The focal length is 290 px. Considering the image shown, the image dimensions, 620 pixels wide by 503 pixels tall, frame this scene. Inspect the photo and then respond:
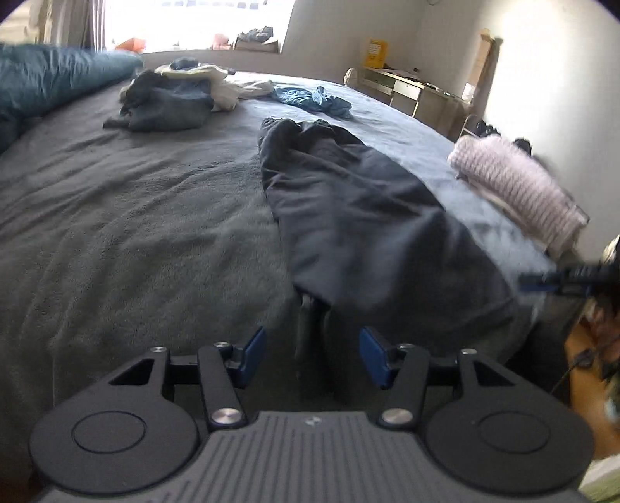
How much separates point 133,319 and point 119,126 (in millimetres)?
547

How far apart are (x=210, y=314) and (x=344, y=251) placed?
0.13m

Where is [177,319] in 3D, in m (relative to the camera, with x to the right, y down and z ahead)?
(-0.105, 0.043, 0.205)

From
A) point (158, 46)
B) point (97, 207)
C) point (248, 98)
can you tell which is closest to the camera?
point (97, 207)

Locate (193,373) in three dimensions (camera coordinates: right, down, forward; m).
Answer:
(-0.040, 0.037, 0.088)

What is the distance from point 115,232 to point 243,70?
7.194ft

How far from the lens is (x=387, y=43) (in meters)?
1.84

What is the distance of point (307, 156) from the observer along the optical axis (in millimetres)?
399

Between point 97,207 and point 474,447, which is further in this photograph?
point 97,207

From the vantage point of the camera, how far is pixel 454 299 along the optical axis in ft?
0.90

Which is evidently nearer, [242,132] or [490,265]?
[490,265]

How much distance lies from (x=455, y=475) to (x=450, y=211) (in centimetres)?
46.3

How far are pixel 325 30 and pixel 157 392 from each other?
2533mm

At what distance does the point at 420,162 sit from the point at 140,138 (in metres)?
0.60

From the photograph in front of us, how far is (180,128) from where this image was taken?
1.659ft

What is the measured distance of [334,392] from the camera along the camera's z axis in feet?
0.67

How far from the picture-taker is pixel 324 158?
0.42 meters

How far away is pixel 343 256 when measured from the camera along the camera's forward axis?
26.7cm

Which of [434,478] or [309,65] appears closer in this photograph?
[434,478]

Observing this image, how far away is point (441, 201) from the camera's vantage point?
45.6 centimetres

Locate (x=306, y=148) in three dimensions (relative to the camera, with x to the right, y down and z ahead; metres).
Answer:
(-0.009, -0.185, 0.432)

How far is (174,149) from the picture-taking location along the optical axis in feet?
1.39

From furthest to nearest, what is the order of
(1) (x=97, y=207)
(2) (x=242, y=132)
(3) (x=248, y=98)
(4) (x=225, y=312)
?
(3) (x=248, y=98)
(2) (x=242, y=132)
(1) (x=97, y=207)
(4) (x=225, y=312)
